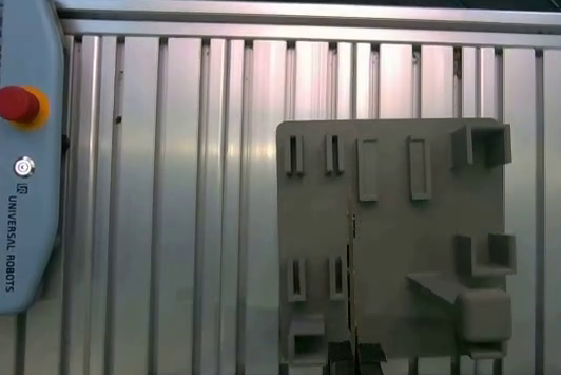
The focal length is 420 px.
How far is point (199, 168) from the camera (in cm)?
38.7
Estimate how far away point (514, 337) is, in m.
0.39
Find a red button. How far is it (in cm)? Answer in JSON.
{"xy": [17, 105], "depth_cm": 33.0}
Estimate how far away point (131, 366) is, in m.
0.38
